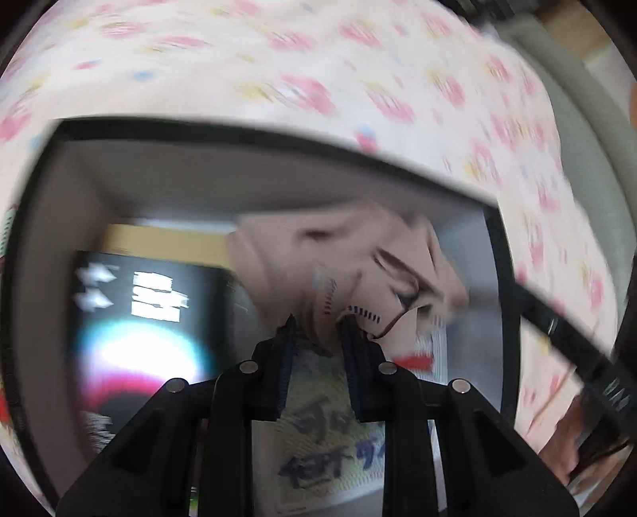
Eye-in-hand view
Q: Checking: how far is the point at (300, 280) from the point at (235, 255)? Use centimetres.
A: Roughly 3.8 centimetres.
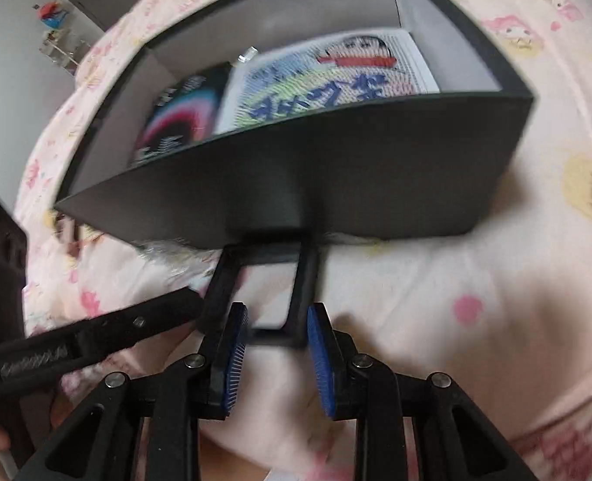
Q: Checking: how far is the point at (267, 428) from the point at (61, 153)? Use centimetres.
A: Roughly 76.0 centimetres.
